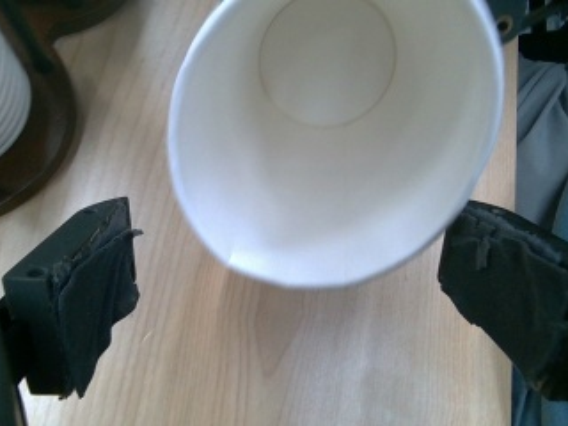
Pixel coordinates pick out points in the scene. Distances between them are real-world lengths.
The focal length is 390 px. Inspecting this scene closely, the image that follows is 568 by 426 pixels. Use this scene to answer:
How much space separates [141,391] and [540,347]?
0.481 ft

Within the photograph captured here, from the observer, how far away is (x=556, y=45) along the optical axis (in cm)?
29.8

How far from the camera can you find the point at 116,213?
85 millimetres

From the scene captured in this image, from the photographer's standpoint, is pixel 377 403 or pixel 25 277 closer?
pixel 25 277

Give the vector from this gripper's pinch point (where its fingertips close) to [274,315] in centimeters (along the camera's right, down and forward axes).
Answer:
(-0.4, 4.1, 6.8)

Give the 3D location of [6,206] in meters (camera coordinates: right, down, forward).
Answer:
(-0.121, -0.003, 0.155)

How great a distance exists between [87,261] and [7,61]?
123 millimetres

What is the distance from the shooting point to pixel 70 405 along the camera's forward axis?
150mm

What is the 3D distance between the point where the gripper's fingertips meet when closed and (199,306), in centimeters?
8.0

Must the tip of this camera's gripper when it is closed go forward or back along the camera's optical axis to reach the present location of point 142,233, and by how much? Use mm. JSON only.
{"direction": "forward", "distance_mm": 59}

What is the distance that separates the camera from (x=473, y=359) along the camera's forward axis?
0.660 ft

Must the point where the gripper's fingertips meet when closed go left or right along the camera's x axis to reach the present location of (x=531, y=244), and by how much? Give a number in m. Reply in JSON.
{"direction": "right", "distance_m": 0.047}

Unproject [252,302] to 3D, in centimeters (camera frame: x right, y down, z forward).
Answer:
(-1.5, 4.2, 17.9)

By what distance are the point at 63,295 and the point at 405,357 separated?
0.171 metres

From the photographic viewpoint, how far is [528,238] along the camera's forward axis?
0.078 metres

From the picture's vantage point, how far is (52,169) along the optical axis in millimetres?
166

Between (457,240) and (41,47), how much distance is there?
18.0cm

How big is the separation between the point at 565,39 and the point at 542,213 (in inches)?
6.07

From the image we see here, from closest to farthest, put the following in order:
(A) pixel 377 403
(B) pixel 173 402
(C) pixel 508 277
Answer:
(C) pixel 508 277 → (B) pixel 173 402 → (A) pixel 377 403

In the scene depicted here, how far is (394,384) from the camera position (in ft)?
0.616

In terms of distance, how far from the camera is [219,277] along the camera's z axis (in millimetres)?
178

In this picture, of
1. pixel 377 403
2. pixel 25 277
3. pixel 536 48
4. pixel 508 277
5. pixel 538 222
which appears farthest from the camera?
pixel 536 48

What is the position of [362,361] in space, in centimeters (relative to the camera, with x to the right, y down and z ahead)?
(3.7, 7.0, 18.6)

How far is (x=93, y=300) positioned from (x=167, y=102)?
0.467ft

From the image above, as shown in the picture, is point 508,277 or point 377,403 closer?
point 508,277

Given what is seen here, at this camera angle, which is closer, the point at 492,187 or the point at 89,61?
the point at 89,61

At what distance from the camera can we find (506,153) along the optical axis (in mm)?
236
